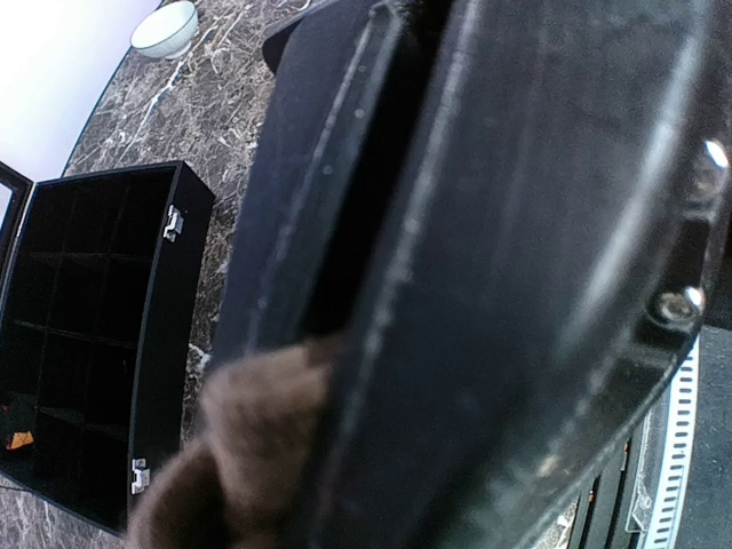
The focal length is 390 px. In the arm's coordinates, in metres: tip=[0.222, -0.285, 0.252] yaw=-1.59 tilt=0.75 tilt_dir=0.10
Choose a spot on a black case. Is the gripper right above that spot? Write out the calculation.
Black case: at (103, 248)
Spot straight below the gripper: (395, 427)
Error right in the image ≈ -0.305 m
Error up in the image ≈ 0.170 m
Image right, in the arm's axes = (cos(yaw), sin(yaw)) = (cos(-1.59), sin(-1.59)) = (-0.019, -1.000)
Image up, in the arm's axes = (-sin(yaw), cos(yaw)) = (1.000, -0.019)
Move = error right · image right + error up · image up = -0.305 · (-0.019, -1.000) + 0.170 · (1.000, -0.019) = (0.176, 0.302) m
Target = tip + move = (0.222, -0.285) + (0.176, 0.302) = (0.398, 0.017) m
Distance to move = √(0.176² + 0.302²) = 0.350 m
Lined up (within 0.02 m)? 0.350 ≥ 0.02, so no
